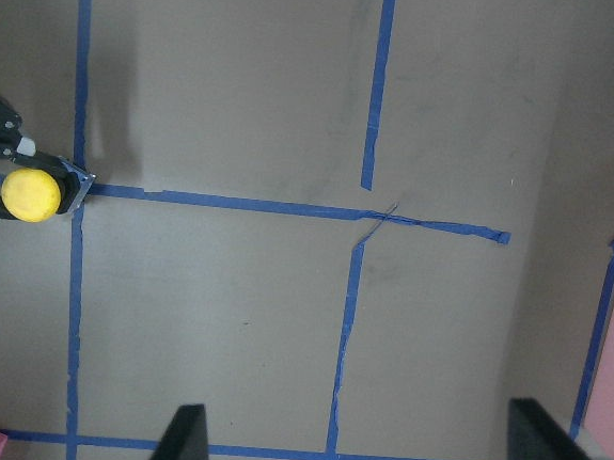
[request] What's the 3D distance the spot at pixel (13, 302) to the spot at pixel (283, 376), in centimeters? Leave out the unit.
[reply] 24.7
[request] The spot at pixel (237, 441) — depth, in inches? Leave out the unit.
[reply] 18.4
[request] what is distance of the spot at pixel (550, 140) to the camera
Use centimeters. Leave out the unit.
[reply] 42.5
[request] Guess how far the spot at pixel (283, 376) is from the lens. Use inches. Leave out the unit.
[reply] 18.0
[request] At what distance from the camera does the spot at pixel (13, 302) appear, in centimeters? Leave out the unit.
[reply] 43.8
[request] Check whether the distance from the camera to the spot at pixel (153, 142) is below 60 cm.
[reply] Yes.
